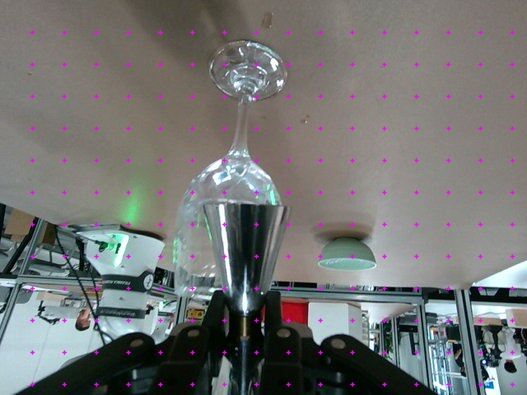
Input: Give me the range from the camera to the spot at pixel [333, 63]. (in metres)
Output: About 0.270 m
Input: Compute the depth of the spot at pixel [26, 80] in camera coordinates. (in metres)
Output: About 0.317 m
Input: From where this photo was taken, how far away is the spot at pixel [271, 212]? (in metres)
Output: About 0.121 m
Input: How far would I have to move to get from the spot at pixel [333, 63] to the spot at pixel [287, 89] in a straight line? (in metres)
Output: About 0.052 m
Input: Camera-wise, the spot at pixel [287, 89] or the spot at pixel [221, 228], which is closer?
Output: The spot at pixel [221, 228]
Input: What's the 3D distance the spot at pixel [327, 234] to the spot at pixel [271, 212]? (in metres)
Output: About 0.622 m
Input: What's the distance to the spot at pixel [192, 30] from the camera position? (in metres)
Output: About 0.250 m
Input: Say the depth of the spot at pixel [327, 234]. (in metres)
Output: About 0.724 m
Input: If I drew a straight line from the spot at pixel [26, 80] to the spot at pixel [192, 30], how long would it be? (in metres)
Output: About 0.194 m
